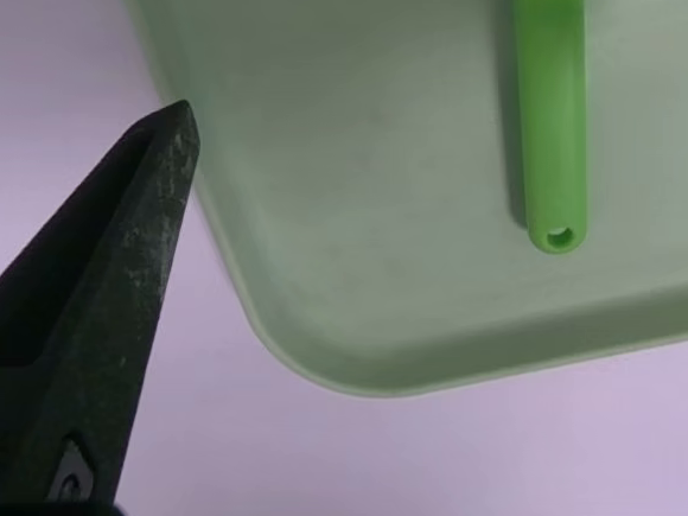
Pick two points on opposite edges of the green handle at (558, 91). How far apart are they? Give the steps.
Actual size ~ 1.4 cm
Endpoints: (519, 93), (584, 91)
Size in pixels = sqrt((584 - 519)**2 + (93 - 91)**2) = 65 px
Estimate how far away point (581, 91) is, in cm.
16.4
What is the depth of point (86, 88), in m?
0.173
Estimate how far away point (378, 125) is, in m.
0.176
